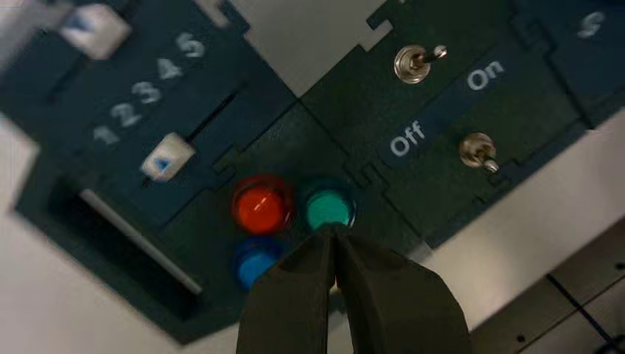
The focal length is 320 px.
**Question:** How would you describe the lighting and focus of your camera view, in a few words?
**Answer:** Dim, with blurry edges.

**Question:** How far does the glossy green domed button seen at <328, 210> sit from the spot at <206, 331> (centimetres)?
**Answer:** Best guess: 10.5 centimeters.

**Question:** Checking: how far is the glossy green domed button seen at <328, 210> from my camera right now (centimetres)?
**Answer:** Looks like 15.8 centimeters.

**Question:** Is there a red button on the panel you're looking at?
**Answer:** Yes, there is a red button on the panel.

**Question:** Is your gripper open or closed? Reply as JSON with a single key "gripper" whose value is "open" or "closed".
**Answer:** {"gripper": "closed"}

